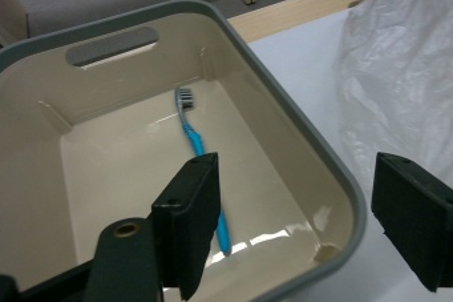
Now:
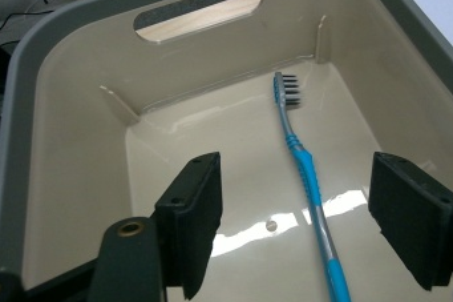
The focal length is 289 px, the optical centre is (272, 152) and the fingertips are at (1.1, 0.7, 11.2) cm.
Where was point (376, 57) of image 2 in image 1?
[243, 77]
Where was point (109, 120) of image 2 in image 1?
[47, 129]
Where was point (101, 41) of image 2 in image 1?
[40, 68]
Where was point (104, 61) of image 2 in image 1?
[42, 83]
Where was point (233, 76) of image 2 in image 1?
[146, 93]
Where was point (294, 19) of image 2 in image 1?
[181, 50]
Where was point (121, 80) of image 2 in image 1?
[56, 97]
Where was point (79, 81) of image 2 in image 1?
[22, 96]
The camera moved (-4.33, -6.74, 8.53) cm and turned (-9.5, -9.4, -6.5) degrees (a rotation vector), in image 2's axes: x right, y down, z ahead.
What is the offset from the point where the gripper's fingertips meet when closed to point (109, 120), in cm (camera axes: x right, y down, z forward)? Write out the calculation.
In image 1: (47, 129)
Lens distortion: small
With the camera's turn undone = (47, 129) rotated by (9.5, 9.4, 6.5) degrees = (116, 63)
Shift in y = 63 - 120 = -57 px
Pixels from centre = 63 - 152 = -89 px
Depth = (focal length * move down - pixels from centre * move ahead) / shift = (289 * (-6.74) - (-89) * 8.53) / (-57) = (-1947.86 - (-759.17)) / (-57) = -1188.69 / (-57) = 20.9 cm
Right of the camera = (x - centre x) * depth / focal length = (109 - 272) * 20.9 / 289 = -11.8 cm
Down from the camera = (y - centre y) * depth / focal length = (120 - 152) * 20.9 / 289 = -2.3 cm
From the fingertips = (right, down, depth) - fingertips = (-11.8, -2.3, 20.9) - (1.1, 0.7, 11.2) = (-12.9, -3.0, 9.7) cm
Is that point where the fingertips would close? no
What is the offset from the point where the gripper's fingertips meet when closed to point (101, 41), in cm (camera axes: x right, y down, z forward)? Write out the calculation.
In image 1: (40, 68)
Lens distortion: small
With the camera's turn undone = (40, 68) rotated by (9.5, 9.4, 6.5) degrees = (110, 3)
Shift in y = 3 - 41 = -38 px
Pixels from centre = 3 - 152 = -149 px
Depth = (focal length * move down - pixels from centre * move ahead) / shift = (289 * (-6.74) - (-149) * 8.53) / (-38) = (-1947.86 - (-1270.97)) / (-38) = -676.89 / (-38) = 17.8 cm
Right of the camera = (x - centre x) * depth / focal length = (101 - 272) * 17.8 / 289 = -10.5 cm
Down from the camera = (y - centre y) * depth / focal length = (41 - 152) * 17.8 / 289 = -6.8 cm
From the fingertips = (right, down, depth) - fingertips = (-10.5, -6.8, 17.8) - (1.1, 0.7, 11.2) = (-11.6, -7.5, 6.6) cm
Is that point where the fingertips would close? no
